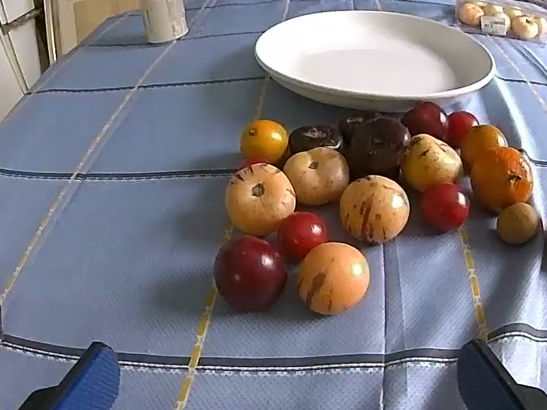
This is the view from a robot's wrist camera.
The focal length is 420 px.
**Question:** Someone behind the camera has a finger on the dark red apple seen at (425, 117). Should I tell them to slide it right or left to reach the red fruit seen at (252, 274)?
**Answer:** left

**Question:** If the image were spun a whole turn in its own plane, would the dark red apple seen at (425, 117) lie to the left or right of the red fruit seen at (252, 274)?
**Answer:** right

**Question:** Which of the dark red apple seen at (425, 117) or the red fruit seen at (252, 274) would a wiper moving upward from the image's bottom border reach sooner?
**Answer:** the red fruit

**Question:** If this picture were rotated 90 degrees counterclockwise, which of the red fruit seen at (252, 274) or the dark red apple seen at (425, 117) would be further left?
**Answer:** the dark red apple

